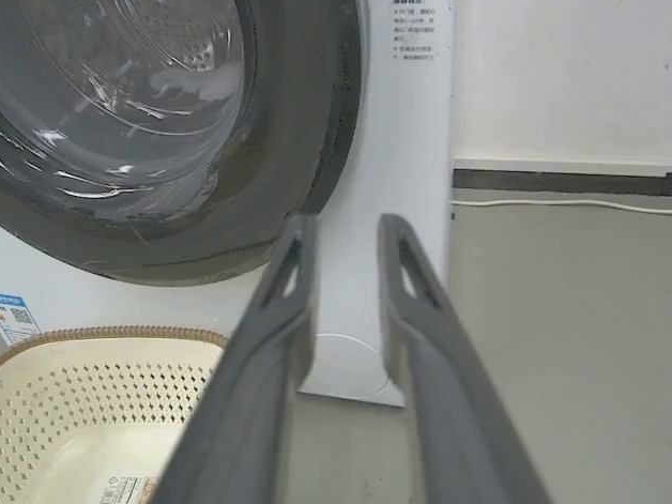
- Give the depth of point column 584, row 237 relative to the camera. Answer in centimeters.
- 90.4 centimeters
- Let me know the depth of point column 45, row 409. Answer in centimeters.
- 63.3 centimeters
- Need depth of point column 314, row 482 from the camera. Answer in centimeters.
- 61.2 centimeters
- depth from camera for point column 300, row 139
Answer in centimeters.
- 38.8 centimeters
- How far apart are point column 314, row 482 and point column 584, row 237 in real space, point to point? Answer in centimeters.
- 60.9 centimeters
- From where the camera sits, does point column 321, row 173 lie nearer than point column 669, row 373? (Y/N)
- Y
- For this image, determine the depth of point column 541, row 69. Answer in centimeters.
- 86.7 centimeters
